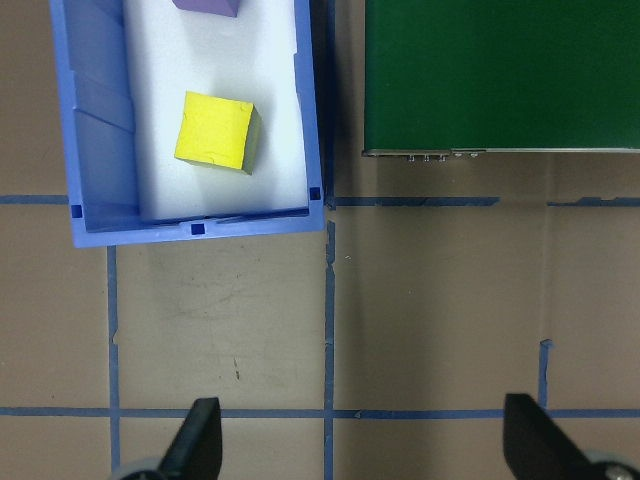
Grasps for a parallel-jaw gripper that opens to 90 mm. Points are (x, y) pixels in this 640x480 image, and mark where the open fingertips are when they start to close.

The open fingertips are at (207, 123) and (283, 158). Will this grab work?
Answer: No

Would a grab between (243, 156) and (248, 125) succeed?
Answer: No

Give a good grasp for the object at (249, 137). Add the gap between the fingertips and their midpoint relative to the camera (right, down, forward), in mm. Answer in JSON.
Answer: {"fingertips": [[183, 165], [258, 106]], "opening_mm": 90, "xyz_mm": [-97, -98, 435]}

